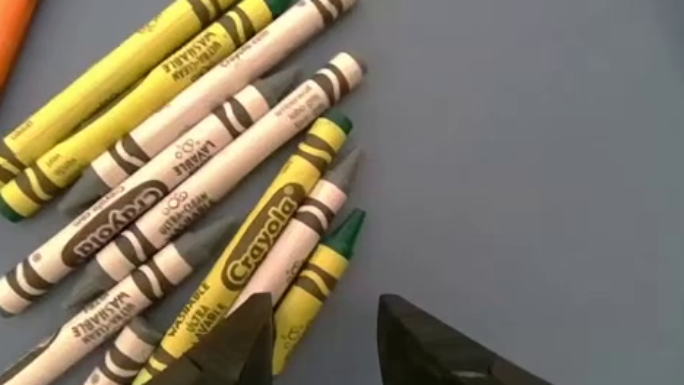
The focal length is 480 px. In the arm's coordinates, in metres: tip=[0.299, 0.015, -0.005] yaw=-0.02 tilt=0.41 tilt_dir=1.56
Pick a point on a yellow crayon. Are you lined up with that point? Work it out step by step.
Yellow crayon: pixel (211, 303)
Going straight down, the gripper lands at: (327, 315)
Gap right in the image ≈ -0.028 m
Gap up in the image ≈ 0.002 m
Image right, in the arm's axes = (cos(yaw), sin(yaw)) = (cos(-0.02), sin(-0.02)) = (1.000, -0.020)
Image up, in the arm's axes = (-sin(yaw), cos(yaw)) = (0.020, 1.000)
Move = gap right × image right + gap up × image up = -0.028 × (1.000, -0.020) + 0.002 × (0.020, 1.000) = (-0.028, 0.003) m
New position = tip + move = (0.299, 0.015) + (-0.028, 0.003) = (0.271, 0.018) m
Distance to move = √((-0.028)² + 0.003²) = 0.028 m
Lined up (within 0.02 m)? 0.028 ≥ 0.02, so no
